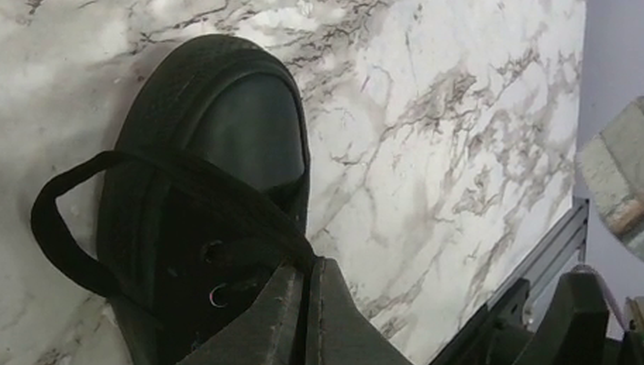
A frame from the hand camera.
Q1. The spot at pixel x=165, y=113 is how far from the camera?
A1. 19.4 centimetres.

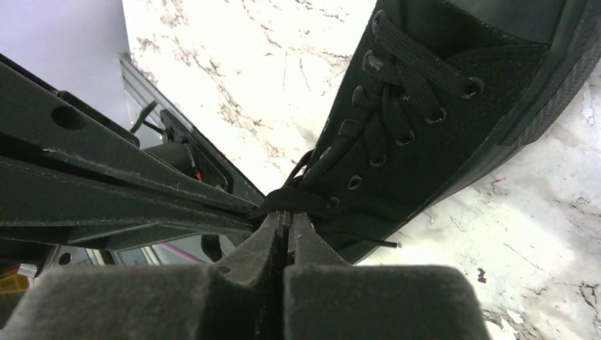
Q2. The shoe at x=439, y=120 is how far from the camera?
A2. 12.5 centimetres.

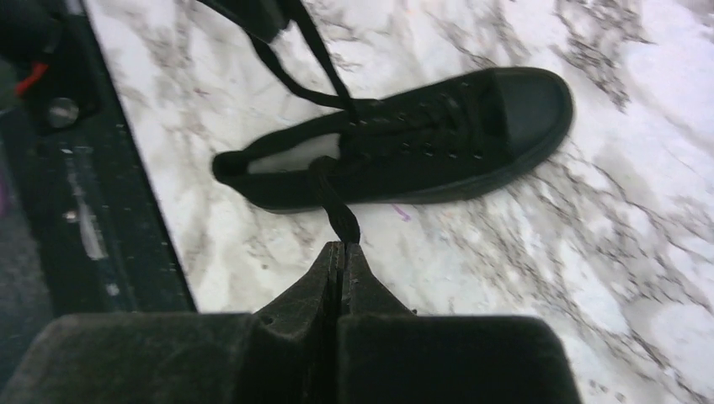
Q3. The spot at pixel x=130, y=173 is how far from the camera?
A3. 33.8 centimetres.

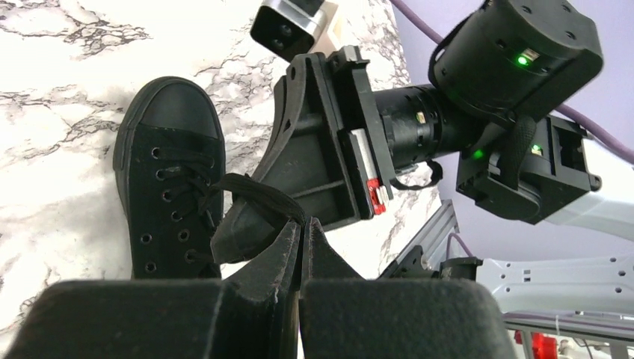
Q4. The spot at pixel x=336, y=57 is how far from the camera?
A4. 18.2 centimetres.

